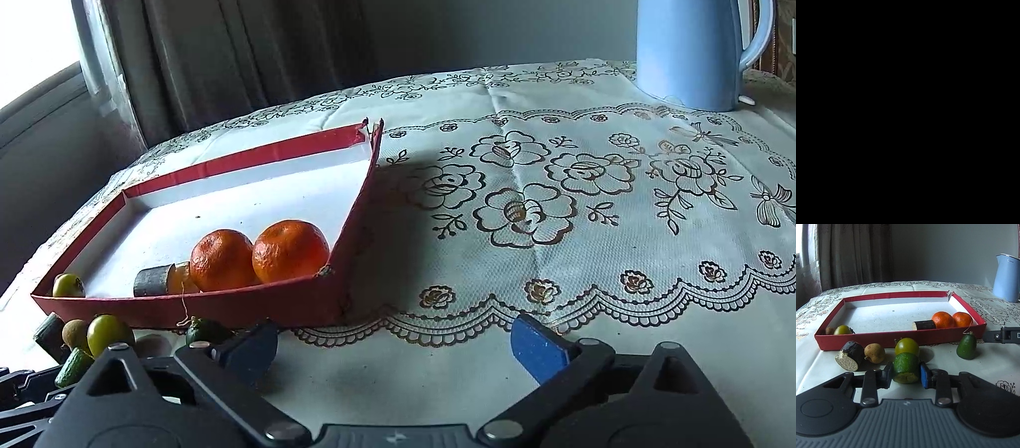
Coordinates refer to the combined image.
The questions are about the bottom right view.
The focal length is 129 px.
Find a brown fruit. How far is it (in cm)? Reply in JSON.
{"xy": [874, 353], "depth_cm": 16.5}
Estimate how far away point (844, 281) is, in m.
0.700
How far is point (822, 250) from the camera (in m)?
0.486
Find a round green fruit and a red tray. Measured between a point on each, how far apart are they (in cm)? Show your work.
Round green fruit: at (907, 346), depth ≈ 16.5 cm
Red tray: at (879, 341), depth ≈ 18.9 cm
Gap across the image ≈ 4.1 cm
Depth gap = 18.9 - 16.5 = 2.4 cm
Distance = √(gap across the image² + depth gap²) = √(4.1² + 2.4²) = 4.8 cm
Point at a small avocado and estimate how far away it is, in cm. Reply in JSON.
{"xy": [966, 347], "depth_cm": 17.4}
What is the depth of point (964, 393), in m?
0.066
